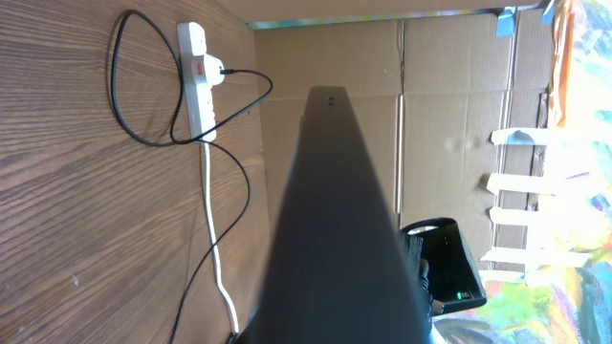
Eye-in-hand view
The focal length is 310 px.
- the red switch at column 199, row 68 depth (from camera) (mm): 528
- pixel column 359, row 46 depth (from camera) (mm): 935
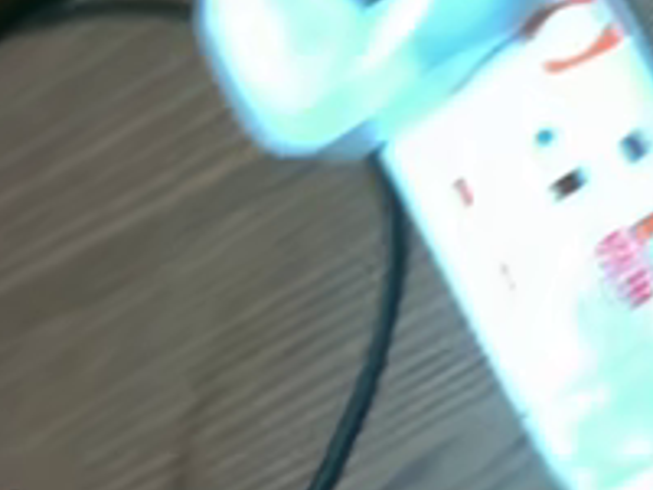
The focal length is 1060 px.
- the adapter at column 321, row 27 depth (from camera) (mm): 232
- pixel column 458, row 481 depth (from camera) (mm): 277
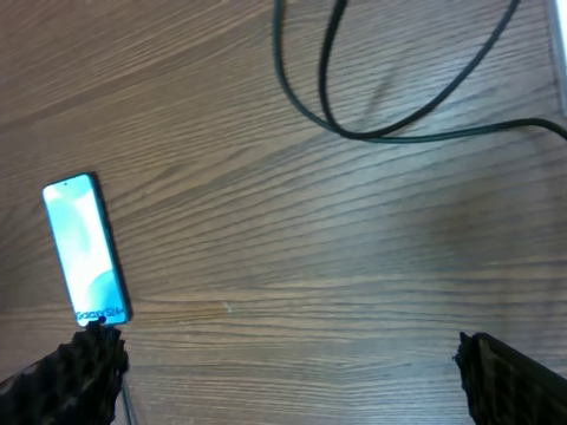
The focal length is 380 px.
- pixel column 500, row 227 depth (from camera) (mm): 265
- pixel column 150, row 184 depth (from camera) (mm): 373
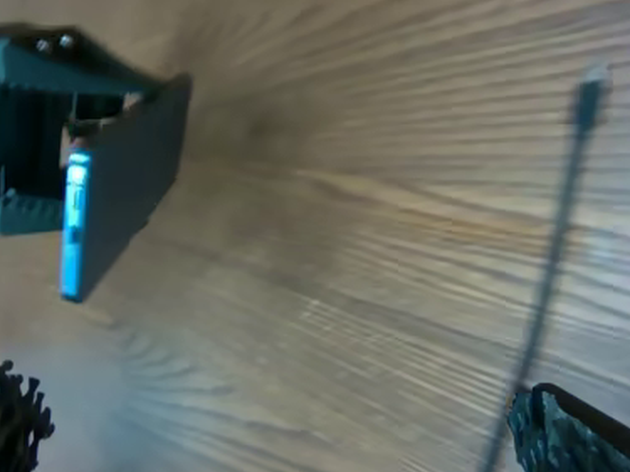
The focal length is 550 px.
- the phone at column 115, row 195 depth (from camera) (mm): 241
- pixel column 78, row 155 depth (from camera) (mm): 206
